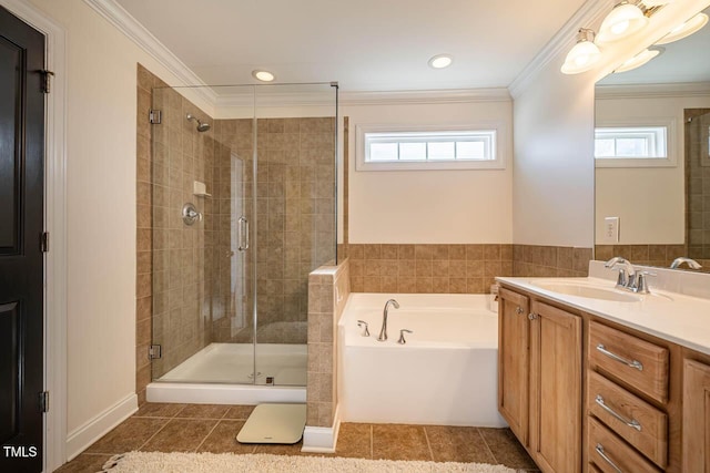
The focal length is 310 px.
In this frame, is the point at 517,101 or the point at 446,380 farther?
the point at 517,101

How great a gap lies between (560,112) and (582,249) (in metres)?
0.93

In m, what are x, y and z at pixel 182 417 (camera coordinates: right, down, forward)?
(-1.11, 1.16, 1.98)

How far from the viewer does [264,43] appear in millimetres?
2141

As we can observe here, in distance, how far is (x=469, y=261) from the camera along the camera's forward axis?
2.81 meters

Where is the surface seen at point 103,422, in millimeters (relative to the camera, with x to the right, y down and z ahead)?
(-1441, 1069, 1764)

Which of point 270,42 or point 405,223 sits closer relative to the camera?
point 270,42

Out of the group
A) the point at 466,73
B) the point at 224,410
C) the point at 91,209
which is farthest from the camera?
the point at 466,73

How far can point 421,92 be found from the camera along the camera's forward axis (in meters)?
2.76

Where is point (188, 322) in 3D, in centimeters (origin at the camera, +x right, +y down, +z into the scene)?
(-133, 69, 246)

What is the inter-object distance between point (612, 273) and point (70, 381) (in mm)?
2893

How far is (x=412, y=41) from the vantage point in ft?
6.77

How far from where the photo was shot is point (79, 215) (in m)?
1.61

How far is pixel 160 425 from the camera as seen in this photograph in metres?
1.88

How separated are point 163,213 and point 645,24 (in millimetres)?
2981

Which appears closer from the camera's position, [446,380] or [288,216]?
[446,380]

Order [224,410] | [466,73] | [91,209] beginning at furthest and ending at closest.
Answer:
[466,73], [224,410], [91,209]

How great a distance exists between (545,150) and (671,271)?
3.92 ft

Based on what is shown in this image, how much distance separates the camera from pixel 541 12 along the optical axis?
179 cm

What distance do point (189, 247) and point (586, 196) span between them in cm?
282

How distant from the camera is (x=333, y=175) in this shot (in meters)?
2.61

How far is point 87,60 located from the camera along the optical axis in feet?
5.43

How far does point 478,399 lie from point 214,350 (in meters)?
2.04
